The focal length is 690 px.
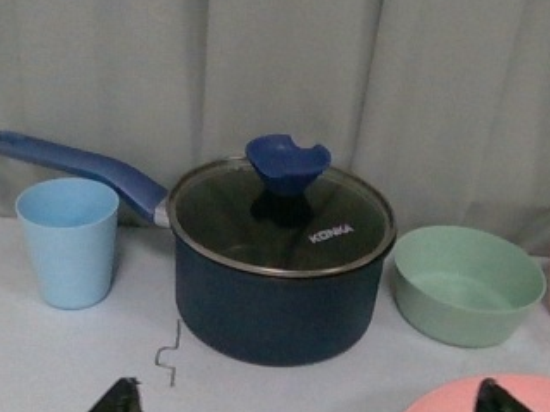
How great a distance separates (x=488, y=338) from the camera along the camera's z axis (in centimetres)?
53.3

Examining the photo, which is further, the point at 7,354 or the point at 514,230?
the point at 514,230

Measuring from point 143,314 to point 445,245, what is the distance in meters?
0.268

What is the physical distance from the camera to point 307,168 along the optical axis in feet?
1.591

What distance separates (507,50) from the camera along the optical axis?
20.77 inches

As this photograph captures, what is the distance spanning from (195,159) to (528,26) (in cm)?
27.7

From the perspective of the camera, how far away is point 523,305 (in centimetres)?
55.2

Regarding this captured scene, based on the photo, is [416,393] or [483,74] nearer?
[416,393]

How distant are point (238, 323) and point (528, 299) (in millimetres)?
236

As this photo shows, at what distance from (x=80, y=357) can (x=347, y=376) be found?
195mm

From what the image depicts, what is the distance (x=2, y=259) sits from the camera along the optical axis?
0.583 meters

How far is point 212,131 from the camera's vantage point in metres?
0.564

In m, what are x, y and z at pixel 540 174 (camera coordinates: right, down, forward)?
(0.229, -0.026, 0.611)

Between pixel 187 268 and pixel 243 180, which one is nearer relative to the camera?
pixel 187 268

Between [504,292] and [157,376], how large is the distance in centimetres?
29.9

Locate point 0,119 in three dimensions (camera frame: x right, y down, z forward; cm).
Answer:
(-22.9, -7.2, 56.3)

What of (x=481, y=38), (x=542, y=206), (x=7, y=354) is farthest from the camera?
(x=542, y=206)

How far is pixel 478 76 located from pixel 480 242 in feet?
0.486

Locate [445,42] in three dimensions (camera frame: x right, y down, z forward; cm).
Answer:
(12.6, -12.1, 52.4)

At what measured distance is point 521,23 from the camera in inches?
20.69

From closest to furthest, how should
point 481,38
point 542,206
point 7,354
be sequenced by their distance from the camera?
point 7,354
point 481,38
point 542,206

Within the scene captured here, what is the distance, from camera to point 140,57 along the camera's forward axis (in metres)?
0.529

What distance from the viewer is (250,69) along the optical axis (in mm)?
534
